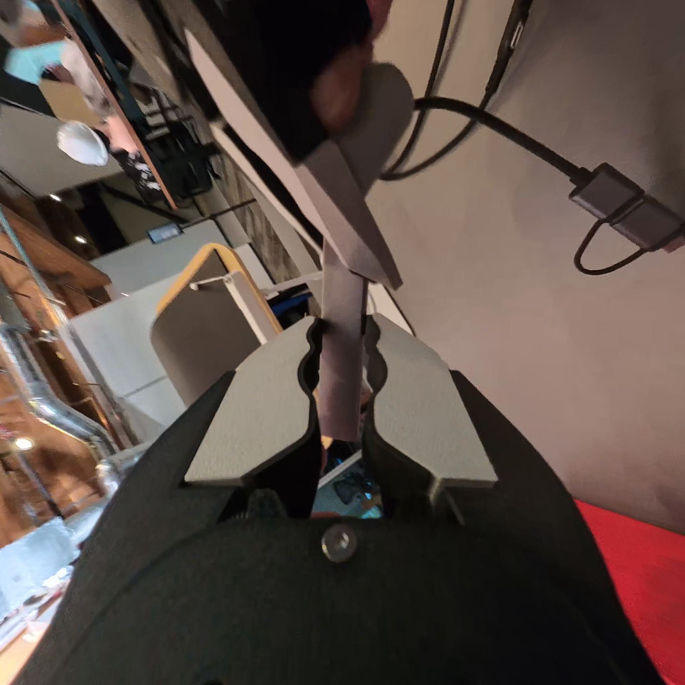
Relative to the camera, pixel (x=50, y=461) sits at a depth of 328 cm.
As for pixel (x=476, y=64) and pixel (x=473, y=153), the farther away is pixel (x=473, y=153).
The depth of pixel (x=355, y=403) is 14 cm.
